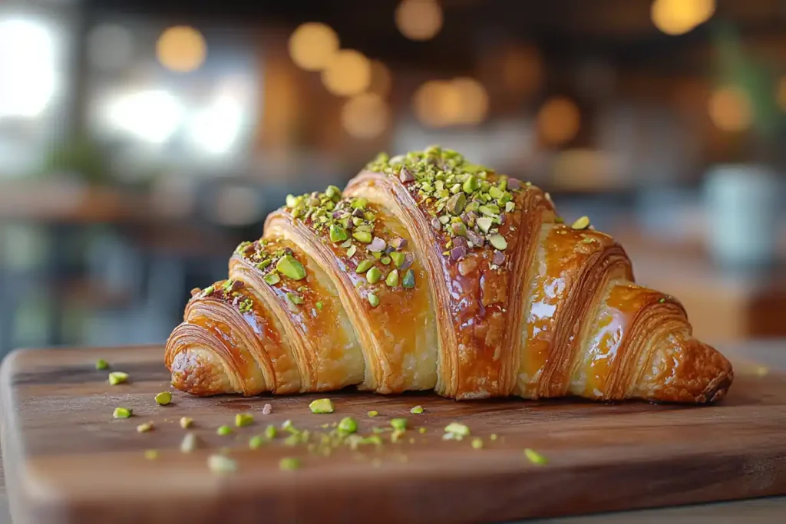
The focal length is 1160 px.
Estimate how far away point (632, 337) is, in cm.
32.4
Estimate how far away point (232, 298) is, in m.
0.326
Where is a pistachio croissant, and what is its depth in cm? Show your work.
Location: (437, 299)
Edges: (193, 291), (728, 362)
Span in the image = sqrt((728 - 193)**2 + (362 - 291)**2) = 540 px
Actual span ~ 15.2 cm
Distance = focal length * actual span / span in the image = 1160 * 15.2 / 540 = 32.7 cm
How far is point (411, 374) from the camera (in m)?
0.326
